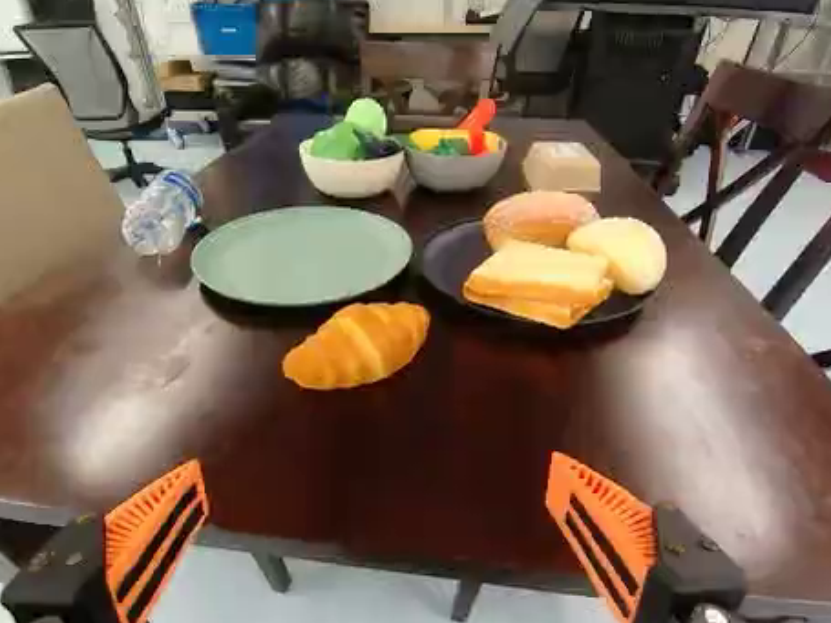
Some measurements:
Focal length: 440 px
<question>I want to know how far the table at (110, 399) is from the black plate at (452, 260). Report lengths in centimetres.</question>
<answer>37.5 centimetres</answer>
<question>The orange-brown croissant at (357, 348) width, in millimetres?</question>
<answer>64 millimetres</answer>
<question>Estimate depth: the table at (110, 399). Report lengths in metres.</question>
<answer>0.345 metres</answer>
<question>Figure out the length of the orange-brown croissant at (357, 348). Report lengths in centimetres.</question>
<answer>11.6 centimetres</answer>
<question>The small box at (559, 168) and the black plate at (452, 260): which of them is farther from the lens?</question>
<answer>the small box</answer>
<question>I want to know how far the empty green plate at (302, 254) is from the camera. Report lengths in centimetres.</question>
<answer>53.2 centimetres</answer>
